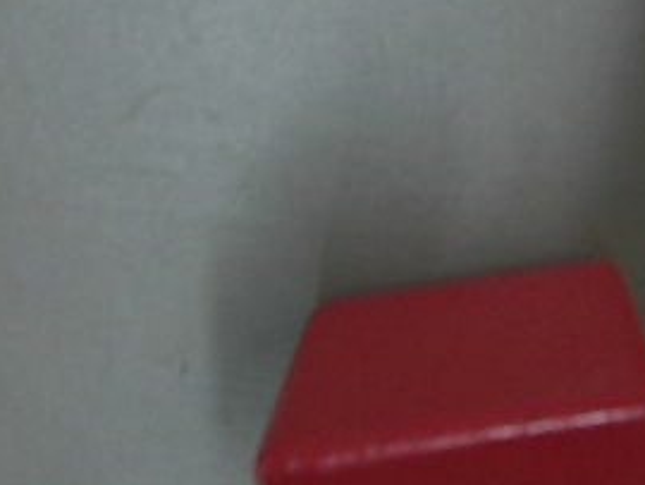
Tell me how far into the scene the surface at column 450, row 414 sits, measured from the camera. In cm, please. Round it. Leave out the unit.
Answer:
13
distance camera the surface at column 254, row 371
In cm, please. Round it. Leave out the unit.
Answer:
18
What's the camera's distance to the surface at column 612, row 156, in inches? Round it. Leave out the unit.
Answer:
6
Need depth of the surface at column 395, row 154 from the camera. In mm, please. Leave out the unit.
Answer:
169
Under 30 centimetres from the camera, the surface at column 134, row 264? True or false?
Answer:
True.
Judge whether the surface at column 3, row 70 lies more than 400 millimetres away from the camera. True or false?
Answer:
False.
